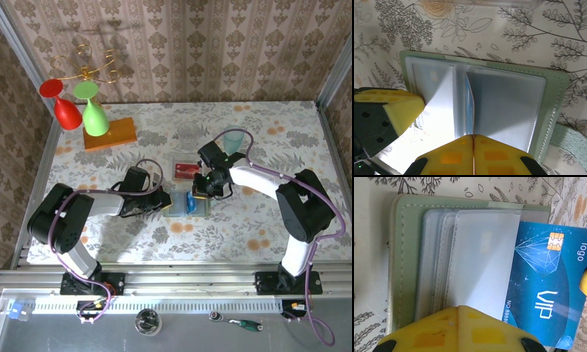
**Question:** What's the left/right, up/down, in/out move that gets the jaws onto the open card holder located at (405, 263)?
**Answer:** 2.0 centimetres left / 3.2 centimetres up / 0.4 centimetres back

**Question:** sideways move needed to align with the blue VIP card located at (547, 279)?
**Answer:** 5.7 centimetres right

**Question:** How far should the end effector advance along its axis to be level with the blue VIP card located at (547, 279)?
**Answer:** 3.4 centimetres

